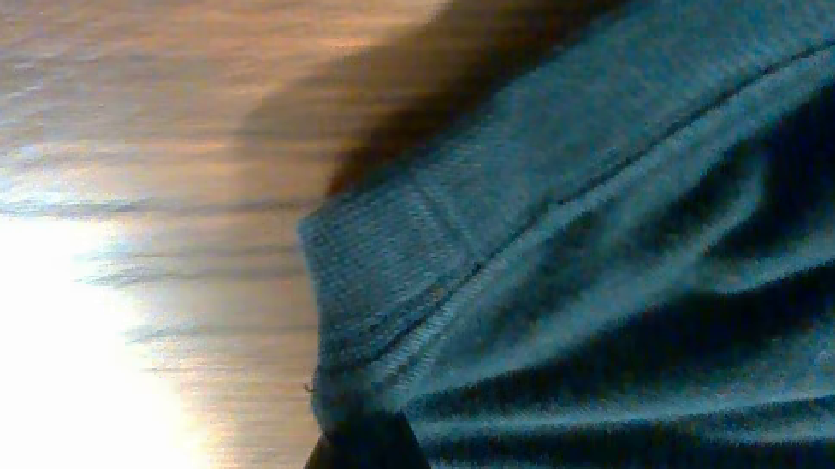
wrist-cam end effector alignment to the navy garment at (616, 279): Right 0.038 m, then up 0.029 m.
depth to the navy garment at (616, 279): 0.085 m.
